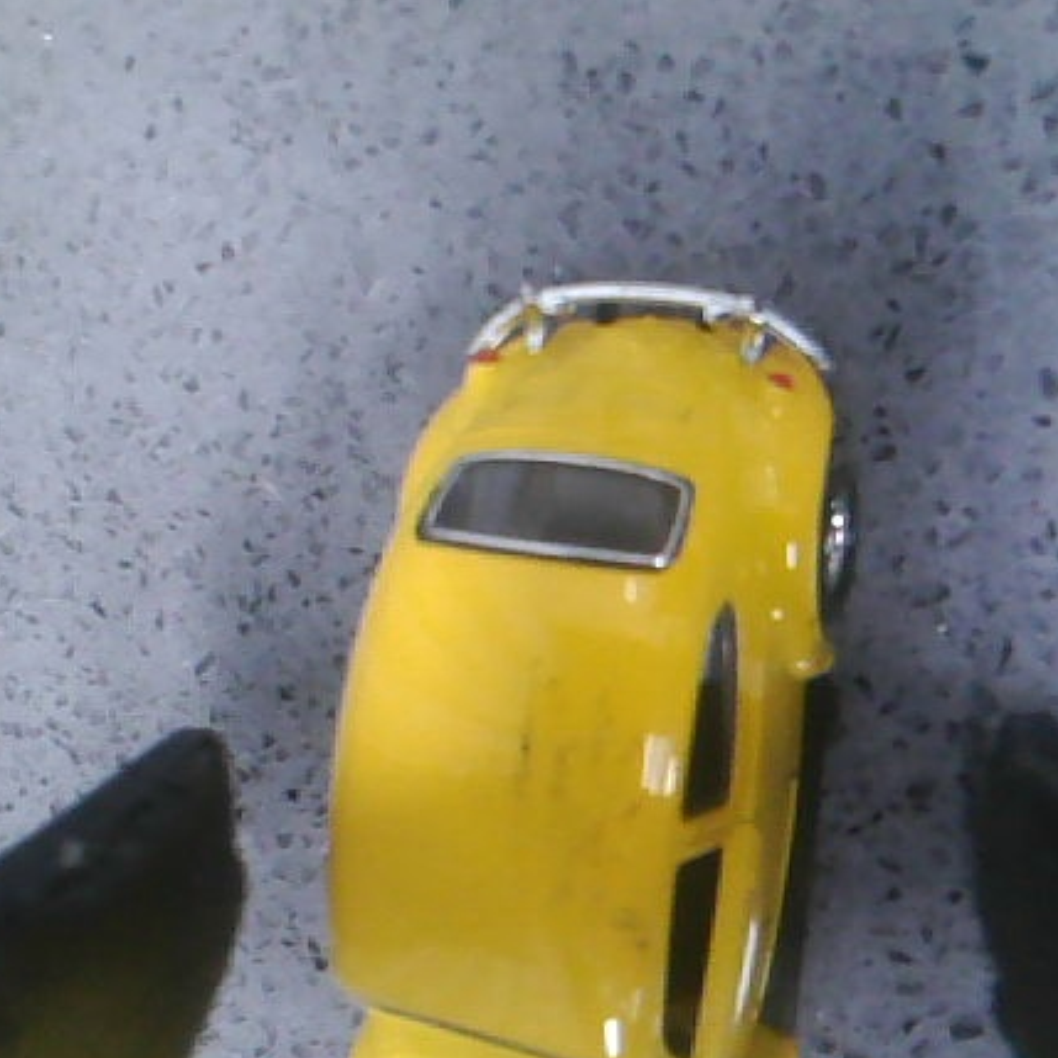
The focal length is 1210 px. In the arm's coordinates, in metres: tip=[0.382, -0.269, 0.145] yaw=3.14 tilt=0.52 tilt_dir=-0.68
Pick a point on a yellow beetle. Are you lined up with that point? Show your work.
Yellow beetle: at (588, 652)
Spot straight below the gripper: (594, 868)
Offset right in the picture ≈ 0.003 m
Offset up in the picture ≈ 0.022 m
Picture right, in the arm's axes = (cos(yaw), sin(yaw)) = (cos(3.14), sin(3.14)) = (-1.000, 0.002)
Picture up, in the arm's axes = (-sin(yaw), cos(yaw)) = (-0.002, -1.000)
Move = offset right × picture right + offset up × picture up = 0.003 × (-1.000, 0.002) + 0.022 × (-0.002, -1.000) = (-0.003, -0.022) m
Target = tip + move = (0.382, -0.269) + (-0.003, -0.022) = (0.379, -0.291) m
Distance to move = √((-0.003)² + (-0.022)²) = 0.022 m
Lined up (within 0.02 m)? 0.022 ≥ 0.02, so no
